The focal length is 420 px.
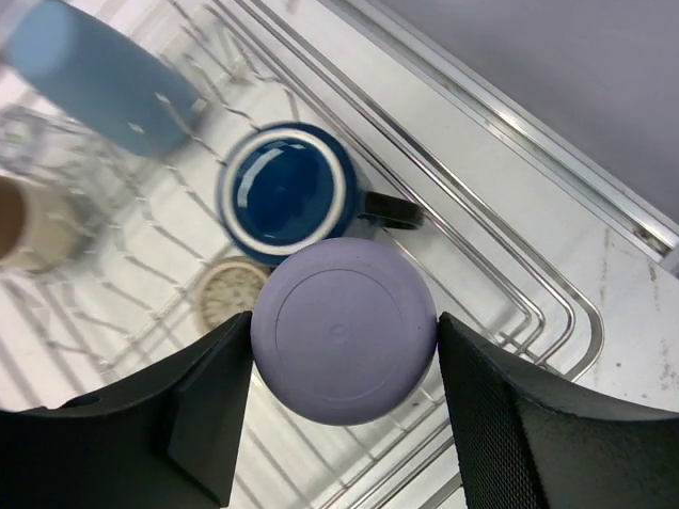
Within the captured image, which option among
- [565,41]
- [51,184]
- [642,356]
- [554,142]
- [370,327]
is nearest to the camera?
[370,327]

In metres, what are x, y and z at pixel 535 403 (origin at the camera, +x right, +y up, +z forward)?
(0.032, -0.025, 0.068)

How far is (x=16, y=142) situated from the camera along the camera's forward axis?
1.004 feet

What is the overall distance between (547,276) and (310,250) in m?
0.233

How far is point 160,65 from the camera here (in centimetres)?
31.5

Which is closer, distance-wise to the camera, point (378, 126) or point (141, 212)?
point (378, 126)

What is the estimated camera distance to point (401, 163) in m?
0.332

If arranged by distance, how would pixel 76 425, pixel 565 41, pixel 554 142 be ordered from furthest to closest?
pixel 554 142 > pixel 565 41 > pixel 76 425

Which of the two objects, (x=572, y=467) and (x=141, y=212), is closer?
(x=572, y=467)

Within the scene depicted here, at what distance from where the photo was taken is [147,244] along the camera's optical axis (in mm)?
379

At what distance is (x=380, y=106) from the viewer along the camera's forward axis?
34.1 cm

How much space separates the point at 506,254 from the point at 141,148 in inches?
11.71

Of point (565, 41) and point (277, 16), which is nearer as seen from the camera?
point (565, 41)

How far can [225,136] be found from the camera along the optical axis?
37.1 cm

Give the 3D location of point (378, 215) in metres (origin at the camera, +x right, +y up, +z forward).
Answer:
(0.022, 0.022, 0.238)

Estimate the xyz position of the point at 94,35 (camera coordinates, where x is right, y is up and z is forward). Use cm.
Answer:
(-15.2, 13.6, 26.2)

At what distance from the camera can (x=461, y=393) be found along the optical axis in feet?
0.367

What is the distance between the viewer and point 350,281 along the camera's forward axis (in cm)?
12.3

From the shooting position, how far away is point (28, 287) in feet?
1.326

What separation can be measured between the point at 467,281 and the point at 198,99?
266mm

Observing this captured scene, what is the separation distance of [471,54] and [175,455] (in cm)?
34.9

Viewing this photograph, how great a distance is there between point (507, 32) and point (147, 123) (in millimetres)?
268

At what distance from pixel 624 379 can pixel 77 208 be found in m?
0.449
